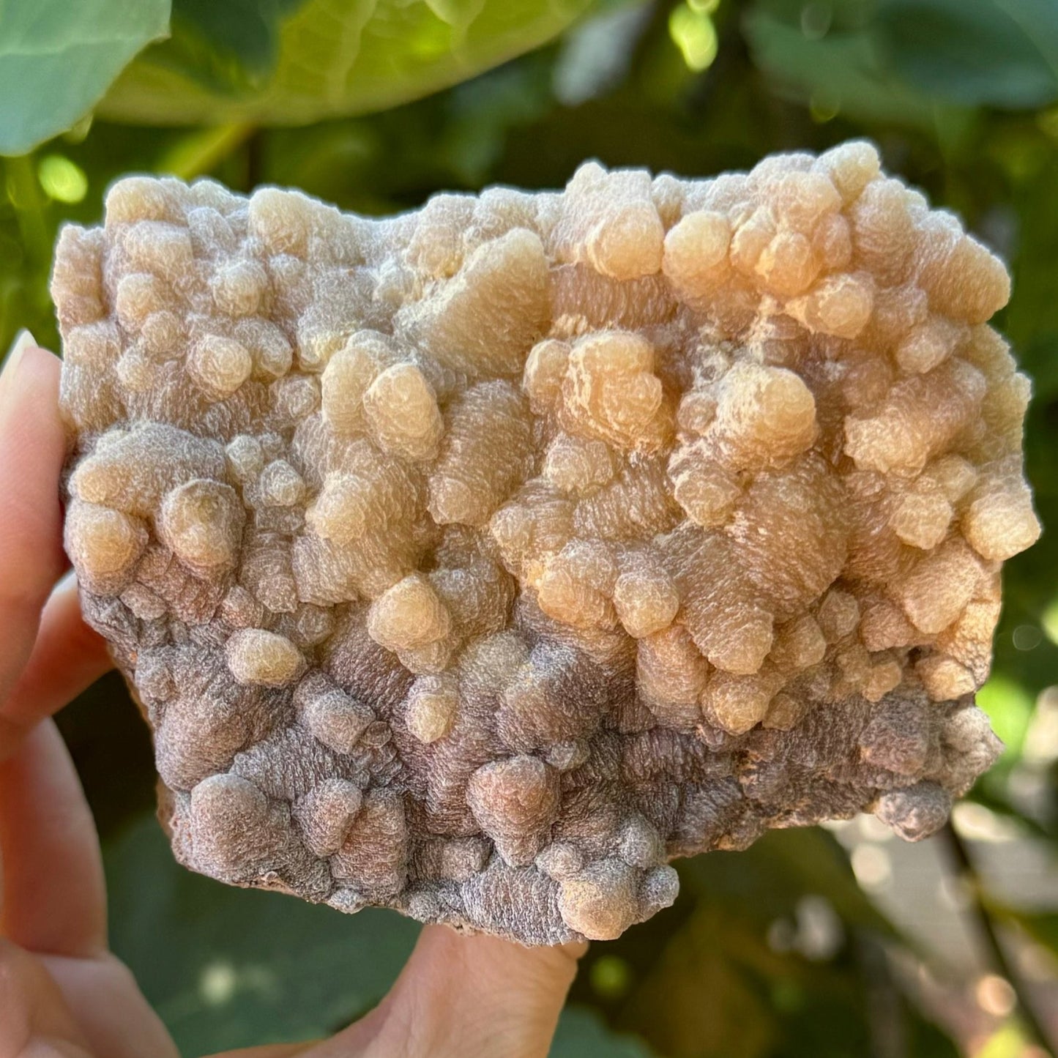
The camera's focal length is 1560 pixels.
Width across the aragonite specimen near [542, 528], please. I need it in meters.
It's about 0.100m across.
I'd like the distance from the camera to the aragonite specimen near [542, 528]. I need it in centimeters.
Its depth is about 16.1cm.
